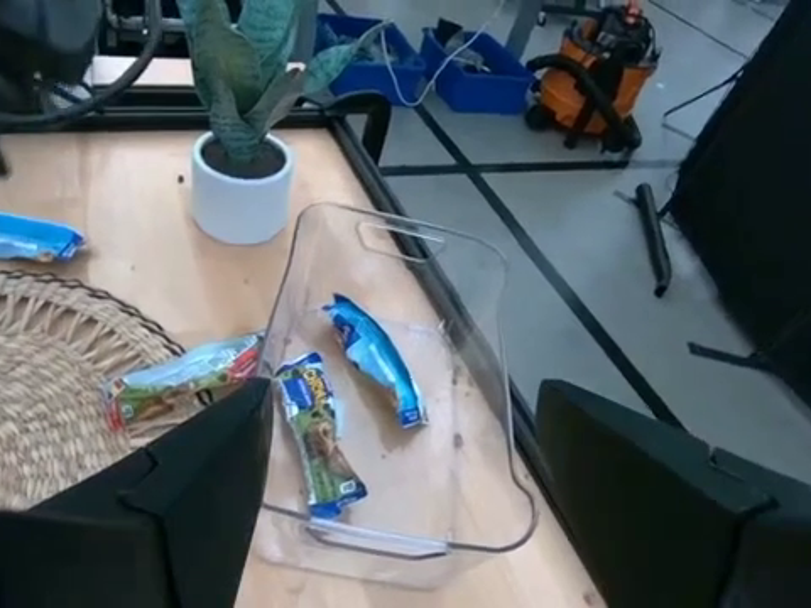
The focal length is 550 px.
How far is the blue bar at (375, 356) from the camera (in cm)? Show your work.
Actual size ≈ 11.9 cm
Edges: (331, 301), (425, 417)
Size in pixels = √((425 − 331)² + (417 − 301)²) = 149 px
Depth = focal length × actual size / size in pixels = 550 × 11.9 / 149 = 43.9 cm
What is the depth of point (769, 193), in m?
1.918
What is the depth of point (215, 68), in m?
0.415
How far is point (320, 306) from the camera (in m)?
0.497
